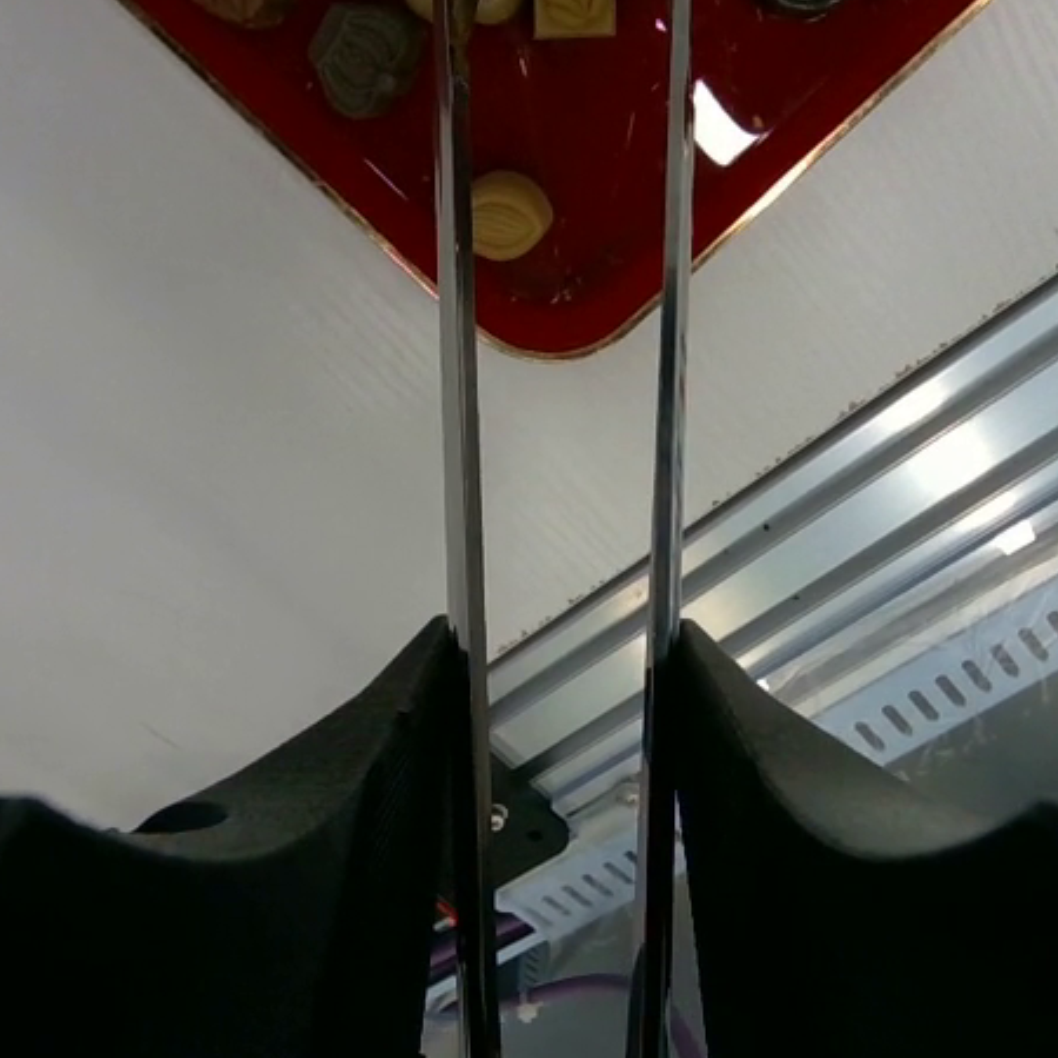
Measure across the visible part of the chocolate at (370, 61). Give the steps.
Actual size ≈ 2.5 cm
Endpoints: (310, 45), (415, 74)
Size in pixels = √((415 − 310)² + (74 − 45)²) = 109 px
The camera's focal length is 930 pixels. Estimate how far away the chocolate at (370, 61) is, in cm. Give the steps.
Depth = focal length × actual size ÷ size in pixels = 930 × 2.5 ÷ 109 = 21.3 cm
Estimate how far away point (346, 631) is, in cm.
32.5
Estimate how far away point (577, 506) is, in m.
0.298
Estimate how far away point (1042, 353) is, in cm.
26.9
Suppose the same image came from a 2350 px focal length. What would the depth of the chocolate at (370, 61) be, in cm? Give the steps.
Depth = focal length × actual size ÷ size in pixels = 2350 × 2.5 ÷ 109 = 53.9 cm
